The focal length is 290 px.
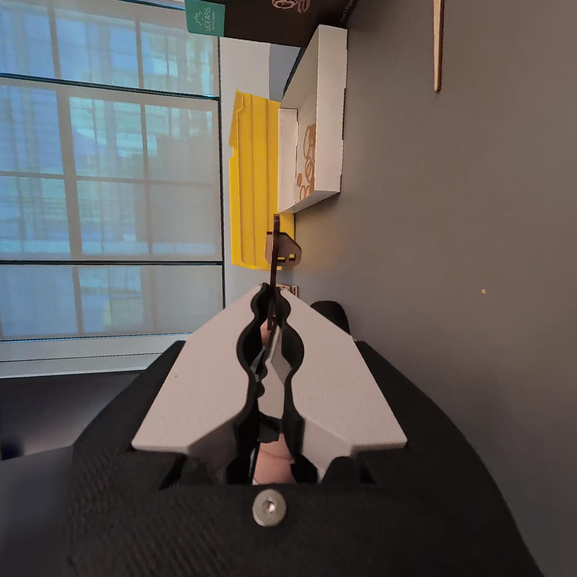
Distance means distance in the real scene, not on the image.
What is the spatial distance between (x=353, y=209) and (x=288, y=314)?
0.815ft

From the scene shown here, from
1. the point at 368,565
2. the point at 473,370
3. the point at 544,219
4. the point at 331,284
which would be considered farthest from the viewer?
the point at 331,284

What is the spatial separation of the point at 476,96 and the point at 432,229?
0.255ft

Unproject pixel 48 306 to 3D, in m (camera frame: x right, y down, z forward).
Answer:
(-2.249, 0.176, 2.560)

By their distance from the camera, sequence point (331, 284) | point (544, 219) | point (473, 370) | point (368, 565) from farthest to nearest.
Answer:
point (331, 284)
point (473, 370)
point (544, 219)
point (368, 565)

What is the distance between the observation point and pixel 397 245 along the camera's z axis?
0.25 meters

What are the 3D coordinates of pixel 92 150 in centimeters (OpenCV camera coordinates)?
(-179.1, -124.5, 260.6)

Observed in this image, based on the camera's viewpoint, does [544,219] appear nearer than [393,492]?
No

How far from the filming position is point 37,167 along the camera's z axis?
249.4 centimetres

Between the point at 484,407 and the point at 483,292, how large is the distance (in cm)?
6.8

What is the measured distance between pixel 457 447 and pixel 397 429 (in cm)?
1.3

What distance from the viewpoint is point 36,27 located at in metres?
2.45

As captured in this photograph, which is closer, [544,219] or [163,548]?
[163,548]

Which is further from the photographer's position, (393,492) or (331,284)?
(331,284)

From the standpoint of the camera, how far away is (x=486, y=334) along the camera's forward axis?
0.17 meters

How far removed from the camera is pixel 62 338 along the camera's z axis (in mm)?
2600

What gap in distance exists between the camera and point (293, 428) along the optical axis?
7.0 centimetres

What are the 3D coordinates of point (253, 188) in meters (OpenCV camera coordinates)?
(-0.063, -0.169, 0.503)

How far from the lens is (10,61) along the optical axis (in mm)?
2412

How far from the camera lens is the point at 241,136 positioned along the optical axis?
0.49 metres

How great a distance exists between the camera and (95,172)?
262.2 centimetres

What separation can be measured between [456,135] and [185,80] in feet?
11.00

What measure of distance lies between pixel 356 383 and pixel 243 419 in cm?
3.2
